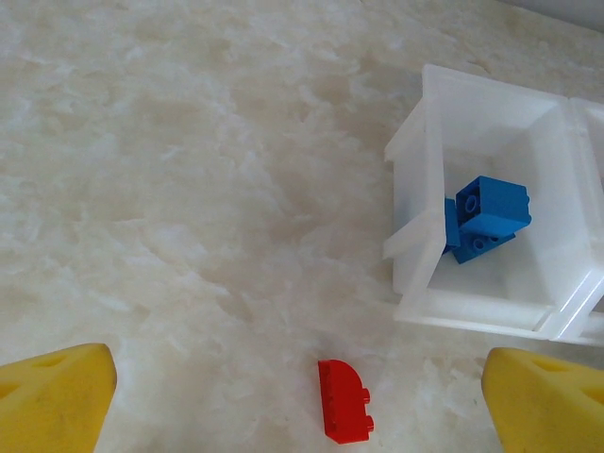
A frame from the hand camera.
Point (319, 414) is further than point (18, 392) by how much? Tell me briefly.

18.1 cm farther.

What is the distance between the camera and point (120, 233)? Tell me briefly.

About 26.7 cm.

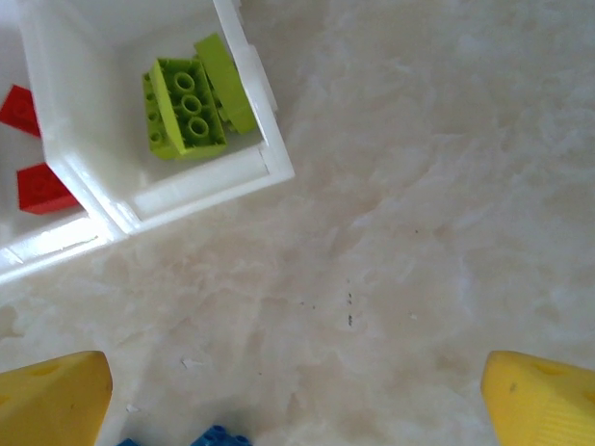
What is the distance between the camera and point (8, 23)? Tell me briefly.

About 26.5 cm.

